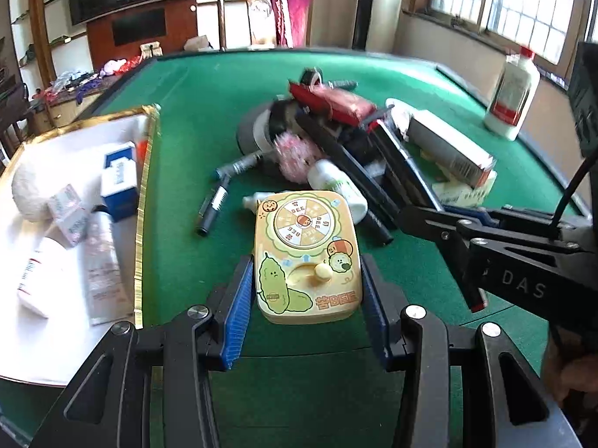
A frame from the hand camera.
the gold-rimmed white tray located at <142, 204> distance from lens: 18.0 centimetres
grip width for the cream toy box located at <307, 248>: 4.6 centimetres
camera depth of the cream toy box located at <307, 248>: 11.2 centimetres
the gold-rimmed white tray located at <142, 204> to the cream toy box located at <307, 248> dist: 14.5 centimetres
